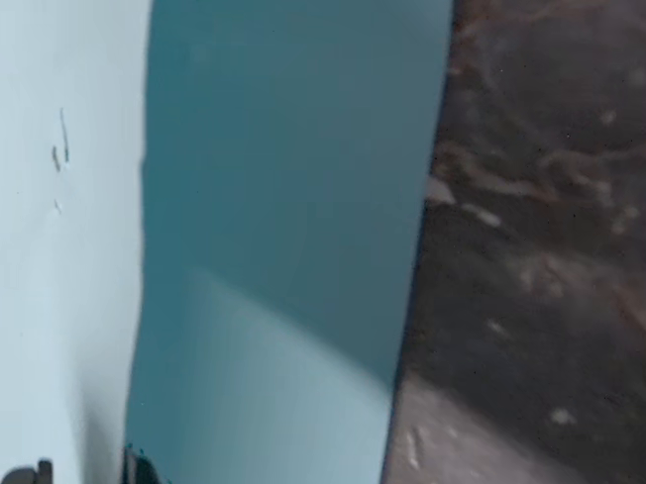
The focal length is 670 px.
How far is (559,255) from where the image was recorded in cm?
10.0

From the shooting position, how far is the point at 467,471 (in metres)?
0.119

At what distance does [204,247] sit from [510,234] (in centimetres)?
5.1

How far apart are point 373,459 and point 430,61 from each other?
0.206ft

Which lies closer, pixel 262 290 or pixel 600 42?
pixel 600 42

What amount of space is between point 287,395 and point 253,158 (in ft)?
0.136

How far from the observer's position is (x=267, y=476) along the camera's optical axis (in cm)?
14.1

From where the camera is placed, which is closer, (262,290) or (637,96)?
(637,96)

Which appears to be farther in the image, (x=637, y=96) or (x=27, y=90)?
(x=27, y=90)

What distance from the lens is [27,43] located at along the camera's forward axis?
127mm

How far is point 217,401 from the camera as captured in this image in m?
0.140

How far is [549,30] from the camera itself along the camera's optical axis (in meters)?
0.090

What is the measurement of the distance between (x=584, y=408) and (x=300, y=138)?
0.048 m

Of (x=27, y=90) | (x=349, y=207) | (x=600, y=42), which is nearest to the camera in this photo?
(x=600, y=42)

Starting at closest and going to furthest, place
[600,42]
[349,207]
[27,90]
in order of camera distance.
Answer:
[600,42] → [349,207] → [27,90]

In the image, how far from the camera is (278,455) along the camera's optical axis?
0.448 ft

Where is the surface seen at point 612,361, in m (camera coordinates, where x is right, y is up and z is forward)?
(0.032, -0.013, 0.102)

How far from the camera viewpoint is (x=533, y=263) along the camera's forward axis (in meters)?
0.102

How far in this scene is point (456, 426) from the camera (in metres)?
0.117

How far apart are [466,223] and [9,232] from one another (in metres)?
0.108

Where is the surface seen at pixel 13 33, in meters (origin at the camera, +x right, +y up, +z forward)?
(-0.064, 0.041, 0.128)

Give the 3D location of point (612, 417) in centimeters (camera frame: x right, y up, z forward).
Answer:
(3.3, -1.9, 10.5)
